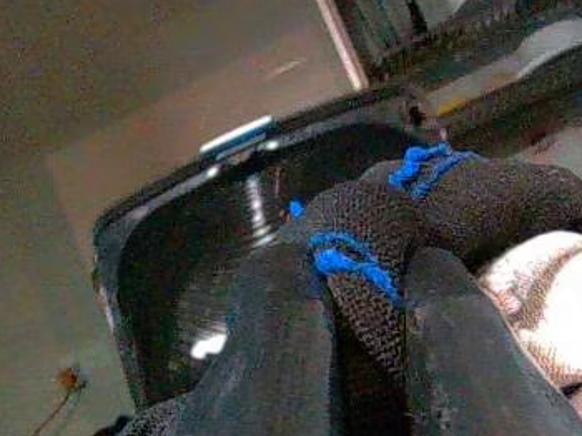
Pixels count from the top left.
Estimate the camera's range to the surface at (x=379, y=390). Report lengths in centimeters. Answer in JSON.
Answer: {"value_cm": 7.5}
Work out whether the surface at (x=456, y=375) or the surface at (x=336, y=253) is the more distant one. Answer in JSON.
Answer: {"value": "surface at (x=336, y=253)"}
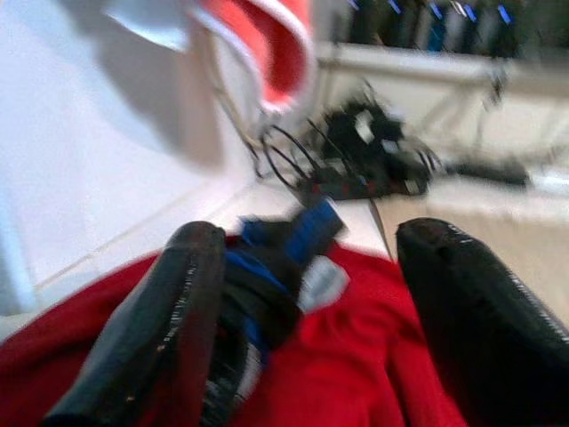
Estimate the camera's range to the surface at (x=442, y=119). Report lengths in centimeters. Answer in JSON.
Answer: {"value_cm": 81.3}
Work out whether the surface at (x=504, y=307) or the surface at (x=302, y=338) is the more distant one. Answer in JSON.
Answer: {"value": "surface at (x=302, y=338)"}
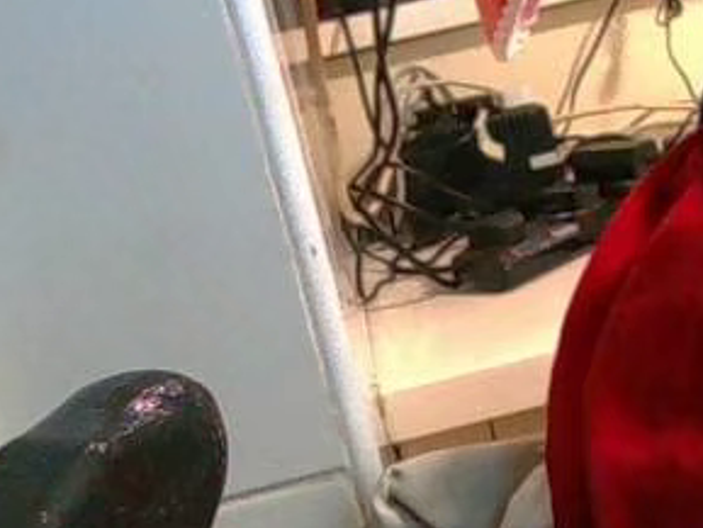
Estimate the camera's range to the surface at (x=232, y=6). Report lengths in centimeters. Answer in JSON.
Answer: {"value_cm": 34.4}
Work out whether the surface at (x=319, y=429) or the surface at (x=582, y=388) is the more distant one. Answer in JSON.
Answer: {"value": "surface at (x=319, y=429)"}
